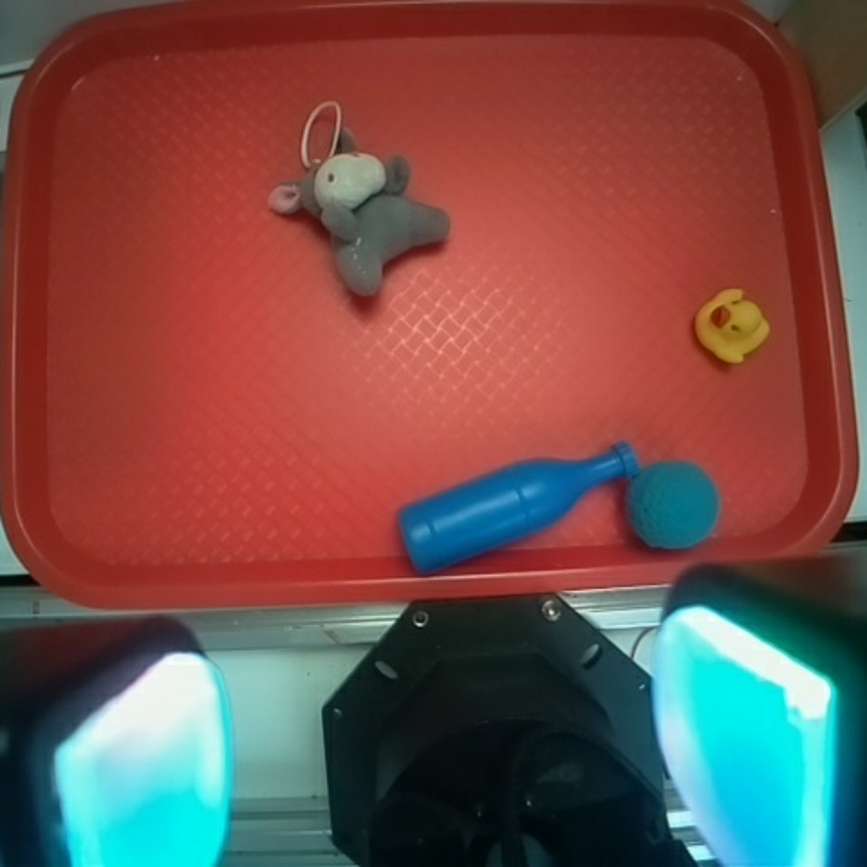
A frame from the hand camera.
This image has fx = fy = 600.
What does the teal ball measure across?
4 centimetres
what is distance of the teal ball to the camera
26 centimetres
